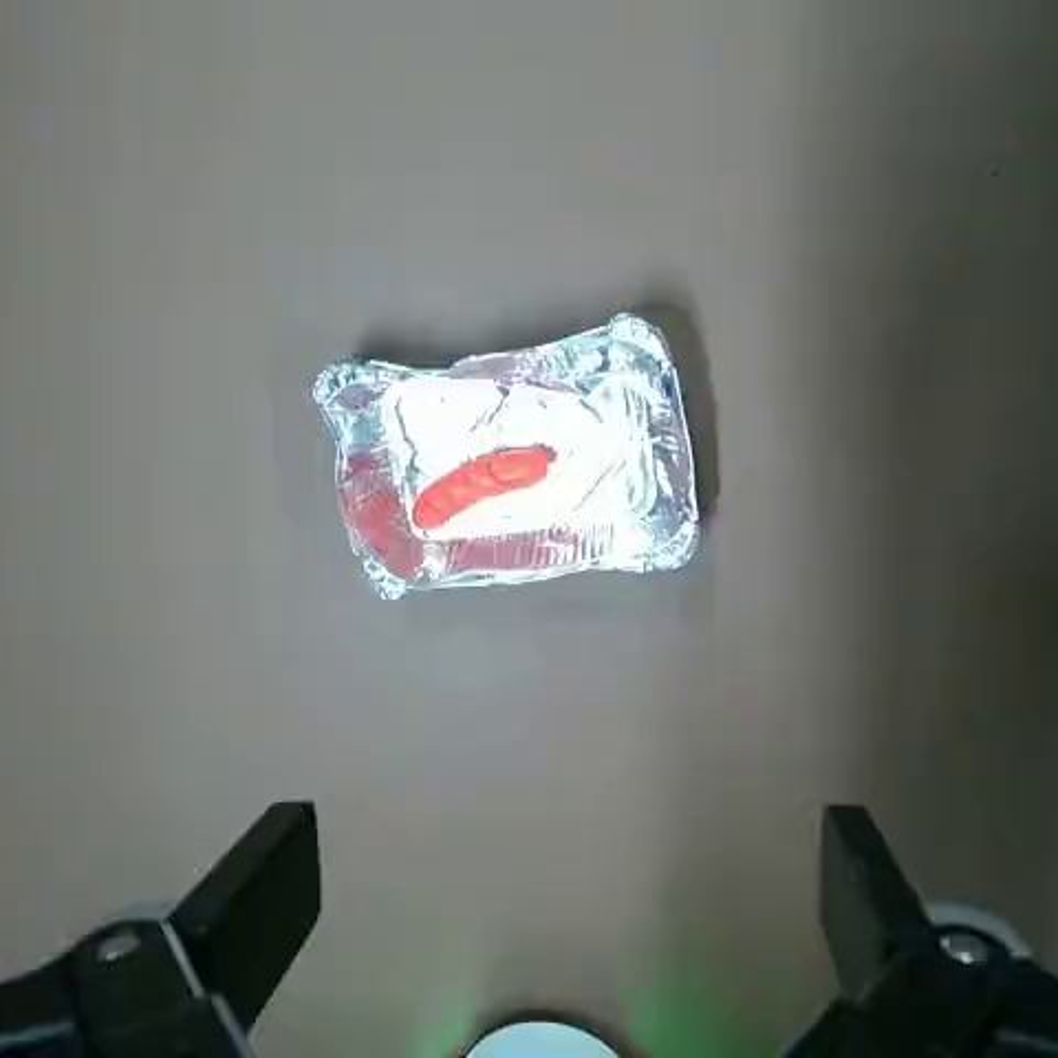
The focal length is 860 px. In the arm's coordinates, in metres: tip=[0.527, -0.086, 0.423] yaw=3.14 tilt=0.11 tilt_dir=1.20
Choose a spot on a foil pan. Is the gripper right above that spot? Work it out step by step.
Foil pan: at (525, 463)
Spot straight below the gripper: (643, 474)
Gap right in the image ≈ -0.077 m
Gap up in the image ≈ 0.007 m
Image right, in the arm's axes = (cos(yaw), sin(yaw)) = (cos(3.14), sin(3.14)) = (-1.000, 0.002)
Image up, in the arm's axes = (-sin(yaw), cos(yaw)) = (-0.002, -1.000)
Move = gap right · image right + gap up · image up = -0.077 · (-1.000, 0.002) + 0.007 · (-0.002, -1.000) = (0.077, -0.007) m
New position = tip + move = (0.527, -0.086) + (0.077, -0.007) = (0.604, -0.093) m
Length of the move = √(0.077² + (-0.007)²) = 0.077 m
Lined up (within 0.02 m)? 0.077 ≥ 0.02, so no
